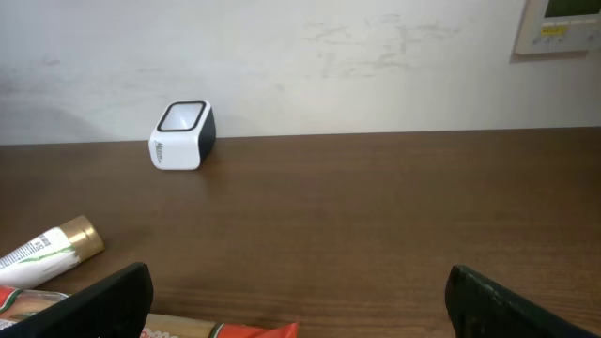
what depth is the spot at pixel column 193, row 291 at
approximately 30.4 cm
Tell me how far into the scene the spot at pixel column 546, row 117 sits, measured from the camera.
approximately 57.4 cm
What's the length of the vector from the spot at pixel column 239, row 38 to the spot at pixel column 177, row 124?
approximately 19.2 cm
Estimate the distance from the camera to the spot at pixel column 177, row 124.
approximately 53.5 cm
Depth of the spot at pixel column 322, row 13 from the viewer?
approximately 51.9 cm
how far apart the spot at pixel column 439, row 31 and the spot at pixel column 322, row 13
approximately 20.3 cm
